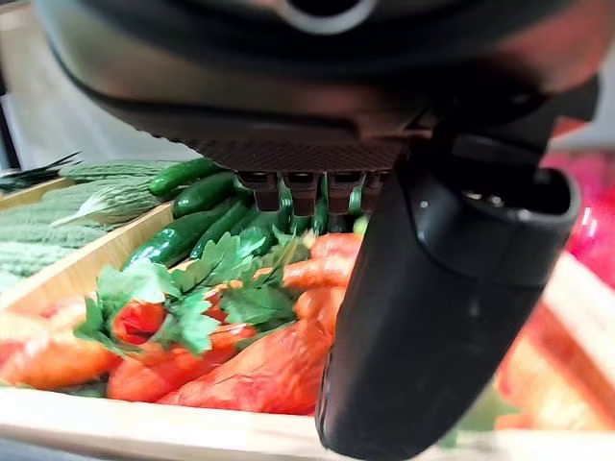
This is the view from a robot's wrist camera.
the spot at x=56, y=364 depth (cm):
15.5
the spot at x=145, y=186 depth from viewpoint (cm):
39.0
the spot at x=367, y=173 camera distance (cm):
11.7
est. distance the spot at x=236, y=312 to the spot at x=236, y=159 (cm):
11.5
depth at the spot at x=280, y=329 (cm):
15.0
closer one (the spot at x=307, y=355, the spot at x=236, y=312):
spot at x=307, y=355
